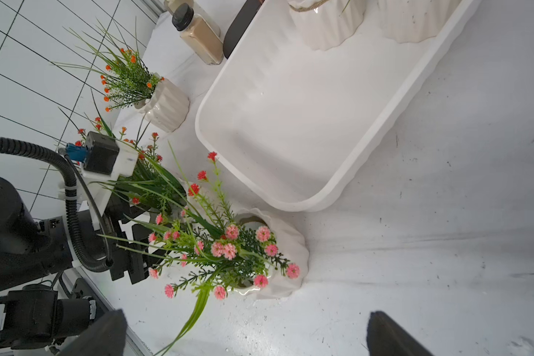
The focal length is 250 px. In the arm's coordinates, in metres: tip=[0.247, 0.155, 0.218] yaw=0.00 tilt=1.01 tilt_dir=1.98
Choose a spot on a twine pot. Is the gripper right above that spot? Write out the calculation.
Twine pot: pixel (326, 23)
Where the gripper would land: (352, 312)
Error right in the picture: about 0.032 m (as if seen from straight overhead; perspective puts the point's pixel left of the landing spot)
Error up in the picture: about 0.321 m
Picture right, in the arm's axes = (cos(yaw), sin(yaw)) = (cos(0.00), sin(0.00)) = (1.000, 0.000)
Picture up, in the arm's axes = (-sin(yaw), cos(yaw)) = (0.000, 1.000)
Move = error right * picture right + error up * picture up = 0.032 * (1.000, 0.000) + 0.321 * (0.000, 1.000) = (0.032, 0.321) m
New position = tip + move = (0.247, 0.155) + (0.032, 0.321) = (0.279, 0.476) m
Length of the move = sqrt(0.032^2 + 0.321^2) = 0.323 m
Lined up (within 0.02 m)? 0.323 >= 0.02, so no
